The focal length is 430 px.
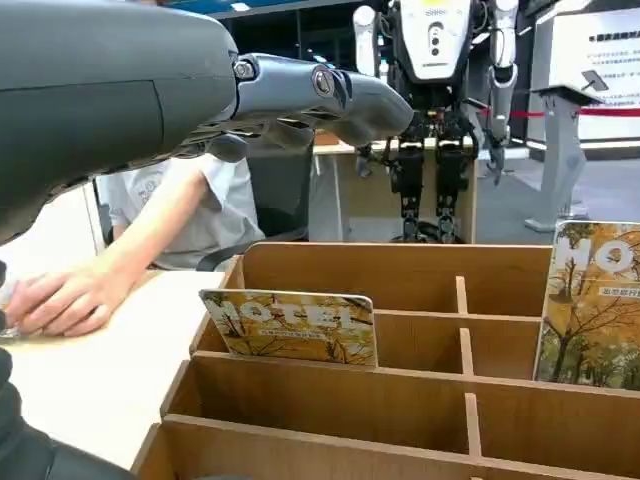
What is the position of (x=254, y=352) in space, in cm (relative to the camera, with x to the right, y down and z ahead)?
(-2.3, 4.0, 15.0)

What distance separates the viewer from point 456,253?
171 millimetres

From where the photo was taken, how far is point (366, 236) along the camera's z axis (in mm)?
2672

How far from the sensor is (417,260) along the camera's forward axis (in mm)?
176

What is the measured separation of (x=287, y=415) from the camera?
0.15 meters

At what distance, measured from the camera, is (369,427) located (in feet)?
0.47

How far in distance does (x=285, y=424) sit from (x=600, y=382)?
0.11 meters

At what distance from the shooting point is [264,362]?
5.78 inches

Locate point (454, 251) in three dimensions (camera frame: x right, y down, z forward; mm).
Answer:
(53, 5, 172)

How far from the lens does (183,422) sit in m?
0.14

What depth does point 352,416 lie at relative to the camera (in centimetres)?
14.4

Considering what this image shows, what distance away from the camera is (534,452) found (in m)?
0.13

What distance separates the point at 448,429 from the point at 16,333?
1.485 feet

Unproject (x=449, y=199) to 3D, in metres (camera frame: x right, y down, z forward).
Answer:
(0.628, -0.197, 2.133)

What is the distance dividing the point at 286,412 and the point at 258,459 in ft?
0.07
